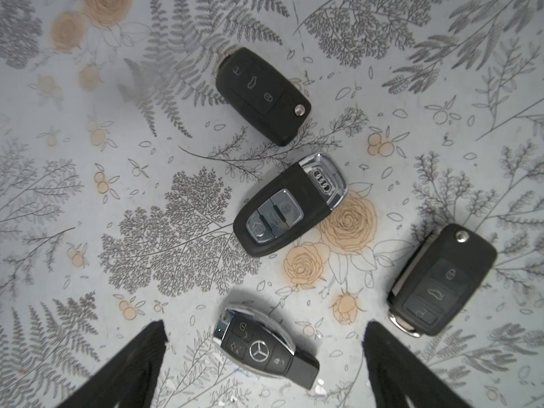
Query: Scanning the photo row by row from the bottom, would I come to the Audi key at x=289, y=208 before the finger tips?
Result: no
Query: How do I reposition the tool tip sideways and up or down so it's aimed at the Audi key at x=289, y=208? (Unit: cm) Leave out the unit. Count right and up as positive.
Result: [1.5, 2.0]
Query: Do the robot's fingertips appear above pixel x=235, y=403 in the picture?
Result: yes
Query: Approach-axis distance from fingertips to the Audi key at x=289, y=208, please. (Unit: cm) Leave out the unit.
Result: 6.8
